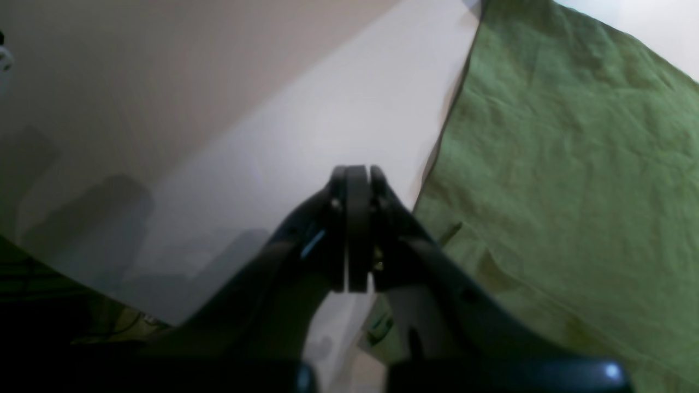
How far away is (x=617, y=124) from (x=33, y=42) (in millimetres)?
549

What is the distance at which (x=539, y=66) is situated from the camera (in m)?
0.274

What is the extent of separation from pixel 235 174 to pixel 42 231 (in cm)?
16.6

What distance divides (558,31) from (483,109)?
11.2 cm

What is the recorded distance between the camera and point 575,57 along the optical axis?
0.276 metres

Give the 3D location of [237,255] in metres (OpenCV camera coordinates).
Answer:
(-0.096, 0.046, 0.241)

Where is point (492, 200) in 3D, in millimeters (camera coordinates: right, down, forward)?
(115, 0, 248)

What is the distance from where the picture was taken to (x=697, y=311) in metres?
0.235

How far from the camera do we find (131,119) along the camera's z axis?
0.262 meters

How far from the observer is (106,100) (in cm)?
26.5

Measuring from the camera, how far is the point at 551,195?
25.1 centimetres

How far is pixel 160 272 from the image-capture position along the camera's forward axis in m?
0.239

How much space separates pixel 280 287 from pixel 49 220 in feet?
0.975

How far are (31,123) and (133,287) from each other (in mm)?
180

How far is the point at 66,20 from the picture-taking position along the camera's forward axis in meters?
0.277

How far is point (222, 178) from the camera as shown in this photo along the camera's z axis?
0.254 metres

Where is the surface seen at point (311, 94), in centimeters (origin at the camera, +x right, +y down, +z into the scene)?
(-4.0, -9.5, 26.8)

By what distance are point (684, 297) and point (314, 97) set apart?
352mm
